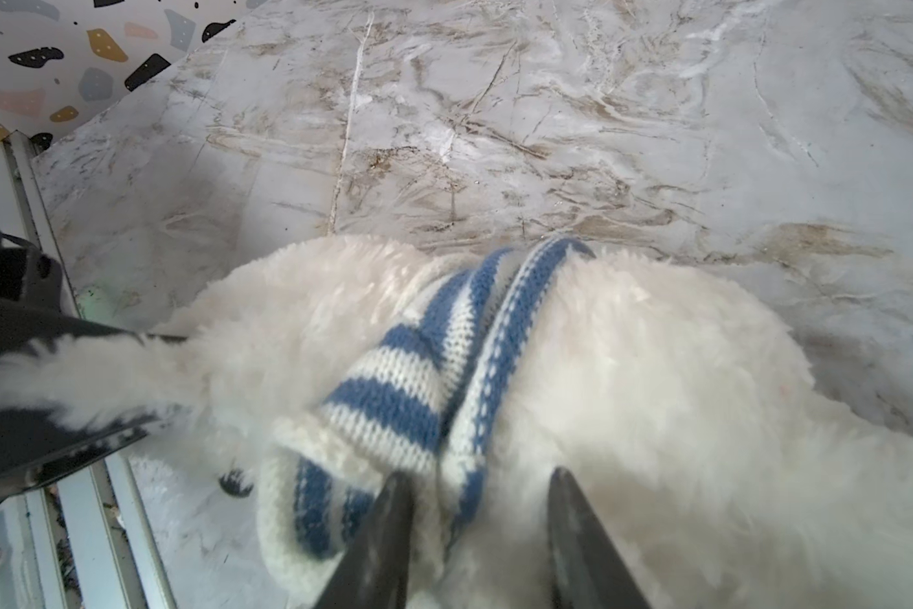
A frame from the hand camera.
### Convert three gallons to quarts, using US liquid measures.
Three US gallons is 12 quarts.

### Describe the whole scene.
A furry white object that looks like a plush toy, wrapped with a blue-and-white striped knit, fills the lower part of the view on a grey and brown marbled surface. Two blurry dark gripper tips show at the bottom edge, and a black object sits at the left near some pale metal-looking rails. A speckled pattern with orange, grey, pink and black patches is in the top-left corner.

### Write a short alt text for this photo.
A fluffy white plush toy with a blue-and-white striped knit piece around it lies on a marbled grey surface.

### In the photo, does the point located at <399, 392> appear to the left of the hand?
yes

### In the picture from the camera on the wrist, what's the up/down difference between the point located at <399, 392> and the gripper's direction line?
1.9 cm up

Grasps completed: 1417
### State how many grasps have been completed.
1417 grasps

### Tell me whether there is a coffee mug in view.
No, there is no coffee mug in view.

